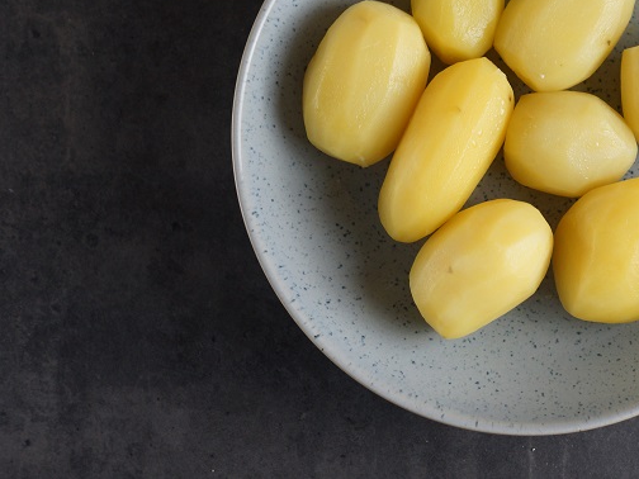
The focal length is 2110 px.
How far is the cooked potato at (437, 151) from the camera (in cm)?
91.5
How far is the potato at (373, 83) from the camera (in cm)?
91.1
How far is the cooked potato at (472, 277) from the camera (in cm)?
91.5
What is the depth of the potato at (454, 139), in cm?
91.5
